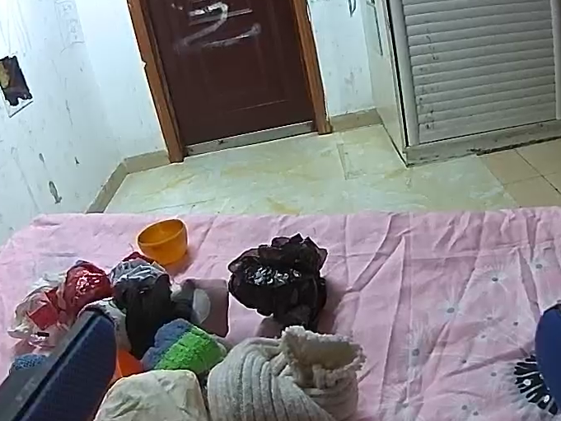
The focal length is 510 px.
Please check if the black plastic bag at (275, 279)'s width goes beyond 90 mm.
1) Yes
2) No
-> 2
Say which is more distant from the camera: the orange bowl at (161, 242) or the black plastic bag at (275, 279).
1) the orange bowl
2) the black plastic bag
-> 1
